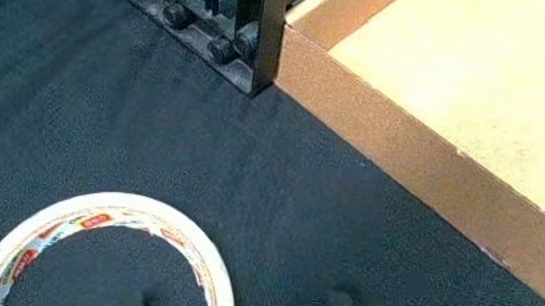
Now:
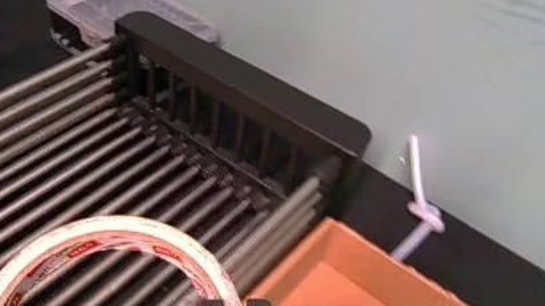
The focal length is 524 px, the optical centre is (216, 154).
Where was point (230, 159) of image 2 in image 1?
out of view
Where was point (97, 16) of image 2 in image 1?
out of view
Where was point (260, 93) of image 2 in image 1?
out of view
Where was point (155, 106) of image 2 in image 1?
out of view
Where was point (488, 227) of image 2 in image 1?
out of view
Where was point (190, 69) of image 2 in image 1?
out of view
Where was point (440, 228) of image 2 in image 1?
out of view
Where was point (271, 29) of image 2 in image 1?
out of view
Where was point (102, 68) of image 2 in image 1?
out of view
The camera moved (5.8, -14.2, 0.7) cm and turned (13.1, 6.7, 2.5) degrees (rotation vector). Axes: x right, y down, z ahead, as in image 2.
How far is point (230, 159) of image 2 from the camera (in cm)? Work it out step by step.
Match in image 1: out of view, so can't triangulate
Depth by eye ≈ 39.1 cm
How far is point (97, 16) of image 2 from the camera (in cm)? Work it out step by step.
Match in image 1: out of view, so can't triangulate
Depth by eye ≈ 47.7 cm
